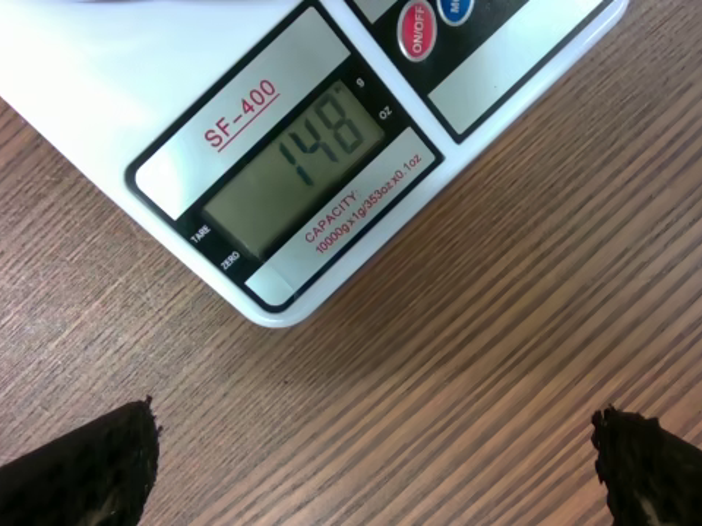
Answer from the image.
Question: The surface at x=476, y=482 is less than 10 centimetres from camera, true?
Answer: nope

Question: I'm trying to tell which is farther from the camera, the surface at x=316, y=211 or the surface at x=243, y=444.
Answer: The surface at x=243, y=444 is farther.

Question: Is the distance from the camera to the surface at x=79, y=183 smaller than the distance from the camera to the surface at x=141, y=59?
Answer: nope

